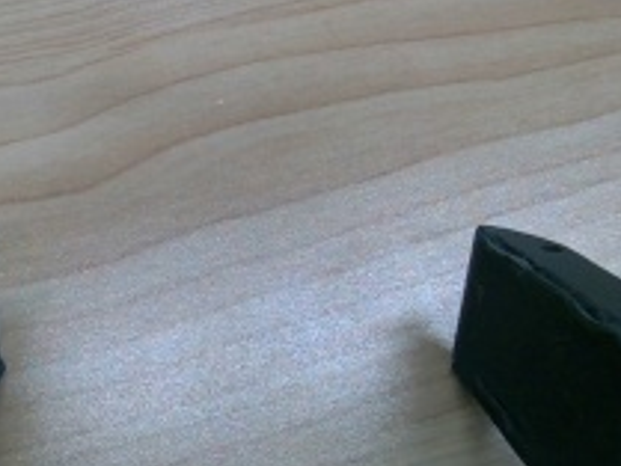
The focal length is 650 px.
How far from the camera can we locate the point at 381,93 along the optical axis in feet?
0.449

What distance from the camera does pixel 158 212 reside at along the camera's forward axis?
115mm

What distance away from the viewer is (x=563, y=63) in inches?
5.86

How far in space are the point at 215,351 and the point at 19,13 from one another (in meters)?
0.086

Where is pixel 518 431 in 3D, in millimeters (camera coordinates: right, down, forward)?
(25, 25, 84)

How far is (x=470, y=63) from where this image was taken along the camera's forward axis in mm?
144

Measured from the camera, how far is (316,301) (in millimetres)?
112

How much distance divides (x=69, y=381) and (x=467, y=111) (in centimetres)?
9.3

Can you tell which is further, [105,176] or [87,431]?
[105,176]

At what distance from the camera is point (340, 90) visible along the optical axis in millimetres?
135

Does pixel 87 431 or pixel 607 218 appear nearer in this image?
pixel 87 431

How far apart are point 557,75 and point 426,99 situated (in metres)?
0.029

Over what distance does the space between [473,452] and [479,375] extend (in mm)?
13

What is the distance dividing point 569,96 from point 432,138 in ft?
0.104

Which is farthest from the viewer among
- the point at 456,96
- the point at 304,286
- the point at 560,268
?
the point at 456,96

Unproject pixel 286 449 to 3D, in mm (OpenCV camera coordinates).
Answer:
(-4, 33, 99)

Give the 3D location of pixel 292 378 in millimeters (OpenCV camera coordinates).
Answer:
(-3, 24, 104)

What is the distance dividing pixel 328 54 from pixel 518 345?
0.259 ft

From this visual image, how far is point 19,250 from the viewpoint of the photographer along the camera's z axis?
0.106m

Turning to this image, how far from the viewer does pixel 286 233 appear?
0.117 meters

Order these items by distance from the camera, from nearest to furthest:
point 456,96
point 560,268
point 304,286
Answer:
point 560,268
point 304,286
point 456,96

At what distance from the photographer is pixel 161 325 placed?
104 mm

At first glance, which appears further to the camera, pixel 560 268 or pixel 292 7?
pixel 292 7
